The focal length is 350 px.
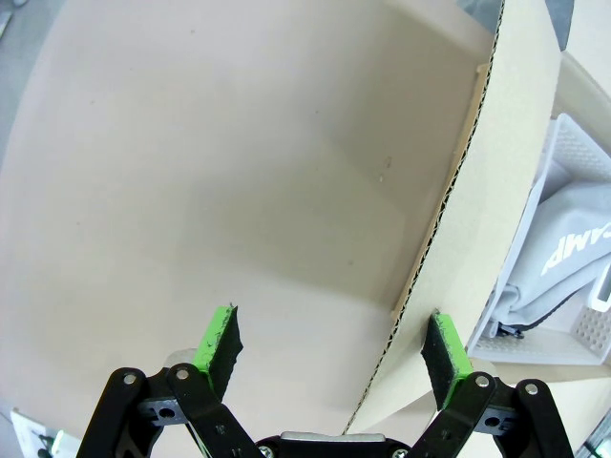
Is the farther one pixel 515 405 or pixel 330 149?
pixel 330 149

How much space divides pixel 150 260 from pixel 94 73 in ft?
0.536

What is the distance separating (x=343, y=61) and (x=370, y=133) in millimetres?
64

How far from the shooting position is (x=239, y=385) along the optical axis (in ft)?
1.017

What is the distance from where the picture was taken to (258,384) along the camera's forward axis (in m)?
0.313

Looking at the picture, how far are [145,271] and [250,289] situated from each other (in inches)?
3.60

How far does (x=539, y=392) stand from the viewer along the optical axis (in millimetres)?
86

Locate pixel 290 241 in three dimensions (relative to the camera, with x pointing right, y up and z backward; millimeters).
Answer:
(-12, -6, -286)

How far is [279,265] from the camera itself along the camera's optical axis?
0.947 feet

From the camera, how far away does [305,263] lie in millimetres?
293

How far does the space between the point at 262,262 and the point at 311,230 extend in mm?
49

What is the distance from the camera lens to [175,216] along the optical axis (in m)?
0.264

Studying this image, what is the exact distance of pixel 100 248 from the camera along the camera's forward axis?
257 mm

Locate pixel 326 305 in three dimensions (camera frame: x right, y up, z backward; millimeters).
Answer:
(19, -64, -305)

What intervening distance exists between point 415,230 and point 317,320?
121mm

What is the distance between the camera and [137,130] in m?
0.242

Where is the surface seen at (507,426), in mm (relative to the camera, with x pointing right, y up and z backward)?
(69, -65, -91)

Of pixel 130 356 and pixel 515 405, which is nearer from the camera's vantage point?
pixel 515 405

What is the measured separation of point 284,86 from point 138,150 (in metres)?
0.125

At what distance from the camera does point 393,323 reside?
32.3cm
